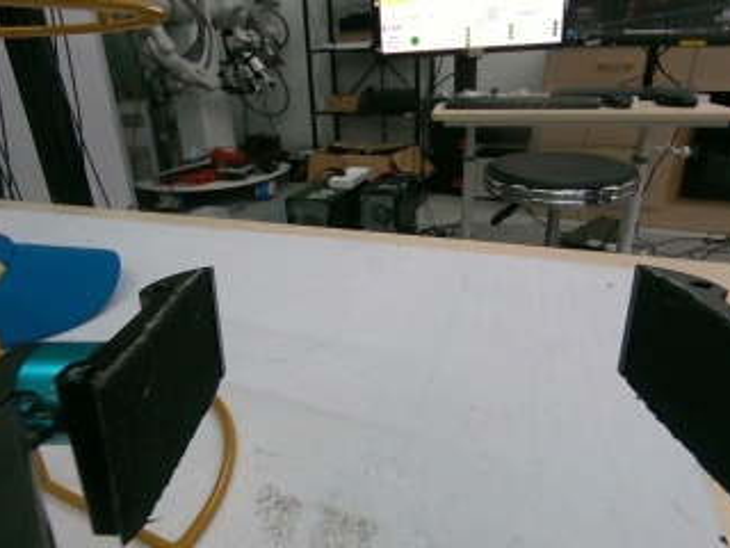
Seen from the camera, the spot at pixel (676,247) lies further off than the spot at pixel (525,35) by about 0.53m.
Measured from the camera, the spot at pixel (281,30) is 3.16m away.
Looking through the camera, the spot at pixel (122,53) is about 2.65m away.
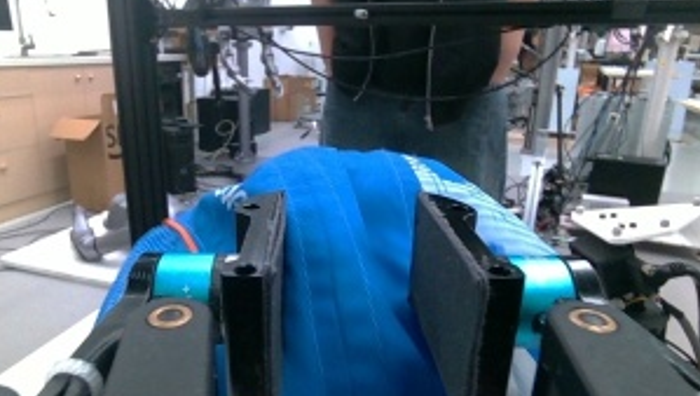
Seen from the camera, the spot at pixel (136,221) lies further off than the spot at pixel (438,111) by about 0.17m.
Measured from the camera, the spot at pixel (612,202) is 2.44m away.
Looking through the camera, the spot at pixel (335,113) is about 1.19m away.
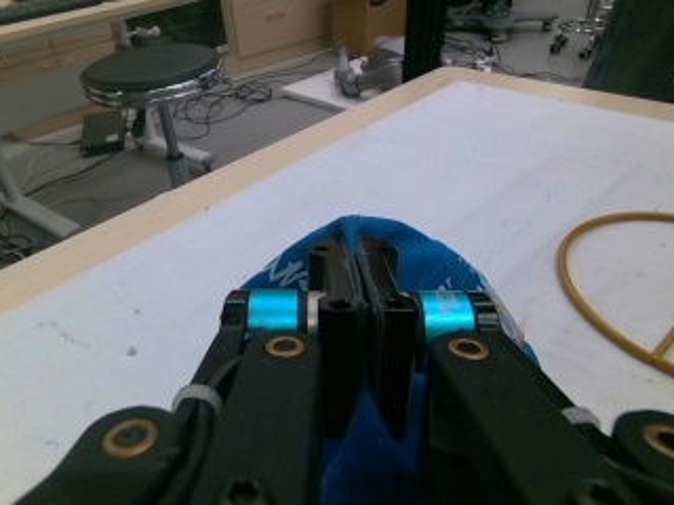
Seen from the camera, the spot at pixel (392,135) lies further off than the spot at pixel (333,190) by about 0.08m.
Measured from the camera, the spot at pixel (232,30) is 2.60m away.
Looking through the camera, the spot at pixel (217,304) is about 0.28m away.
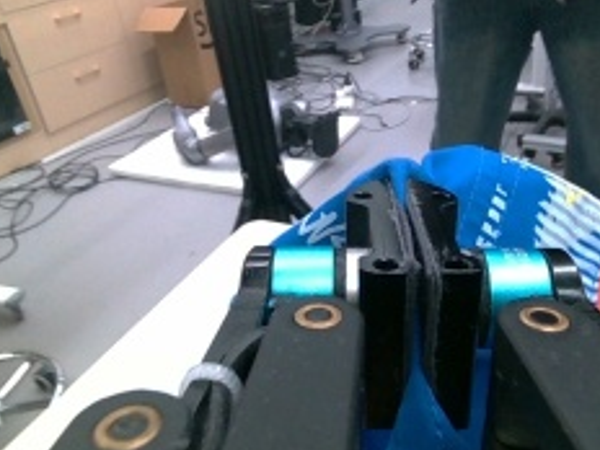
Seen from the camera, the spot at pixel (329,11) lies further off than the spot at pixel (513,47) by about 2.57m.
Measured from the camera, the spot at pixel (89,9) is 2.74m away.
Looking through the camera, the spot at pixel (428,76) is about 2.95m away.
